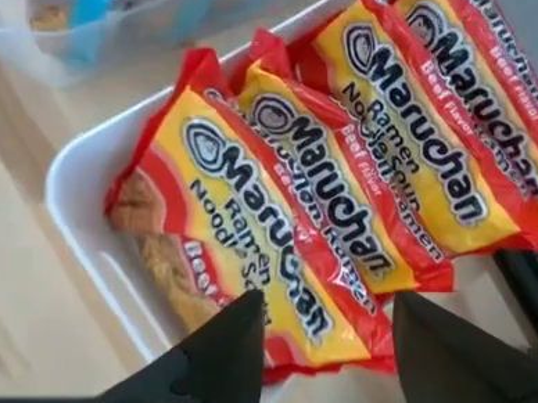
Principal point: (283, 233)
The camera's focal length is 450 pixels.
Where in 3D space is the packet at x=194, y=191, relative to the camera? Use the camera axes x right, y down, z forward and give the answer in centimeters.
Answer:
(-3.7, -1.6, 17.9)
